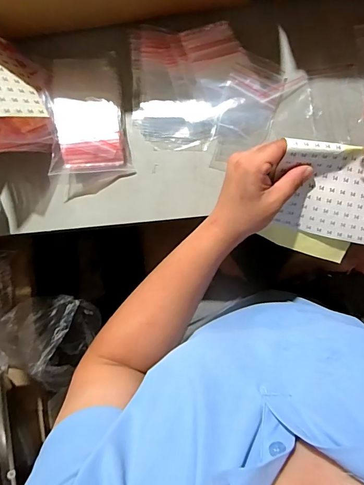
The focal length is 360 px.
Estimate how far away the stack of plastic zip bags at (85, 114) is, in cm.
41.9
